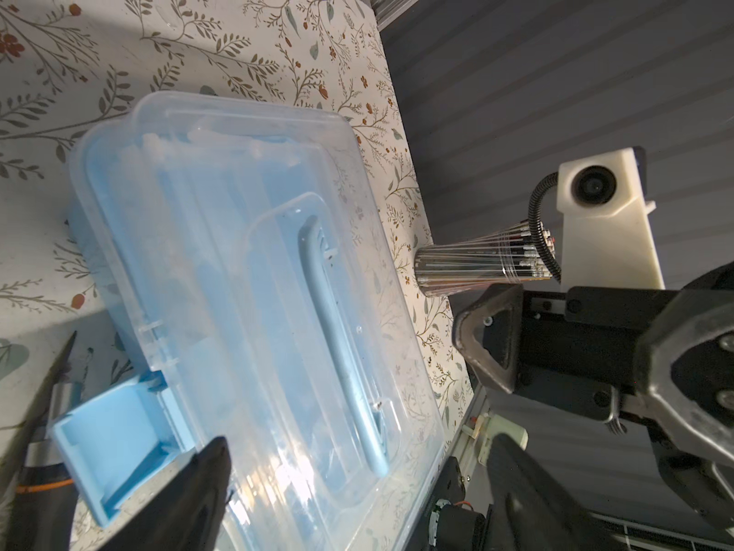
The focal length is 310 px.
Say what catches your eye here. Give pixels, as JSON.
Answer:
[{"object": "handle", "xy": [338, 334]}]

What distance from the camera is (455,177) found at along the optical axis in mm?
607

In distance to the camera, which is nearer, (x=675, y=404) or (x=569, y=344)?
(x=675, y=404)

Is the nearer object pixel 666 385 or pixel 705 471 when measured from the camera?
pixel 666 385

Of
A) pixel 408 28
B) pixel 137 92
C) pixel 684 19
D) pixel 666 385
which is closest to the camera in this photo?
pixel 666 385

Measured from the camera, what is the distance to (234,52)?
0.30 m

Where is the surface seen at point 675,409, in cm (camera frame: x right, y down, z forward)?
(10.5, 4.3, 10.8)

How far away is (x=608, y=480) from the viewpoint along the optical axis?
0.60 meters

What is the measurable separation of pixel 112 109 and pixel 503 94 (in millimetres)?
548

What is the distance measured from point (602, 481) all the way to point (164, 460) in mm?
768

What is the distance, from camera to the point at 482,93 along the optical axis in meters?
0.55

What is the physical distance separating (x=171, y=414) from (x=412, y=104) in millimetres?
637

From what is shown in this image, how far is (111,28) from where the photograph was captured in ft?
0.71

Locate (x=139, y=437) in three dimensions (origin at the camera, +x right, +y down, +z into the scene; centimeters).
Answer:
(-11.5, 7.6, 15.3)

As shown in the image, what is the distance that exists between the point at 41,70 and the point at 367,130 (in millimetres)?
361

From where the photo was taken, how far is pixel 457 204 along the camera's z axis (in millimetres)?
617

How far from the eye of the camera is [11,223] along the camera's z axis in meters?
0.16

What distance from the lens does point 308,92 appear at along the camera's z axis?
1.230 feet
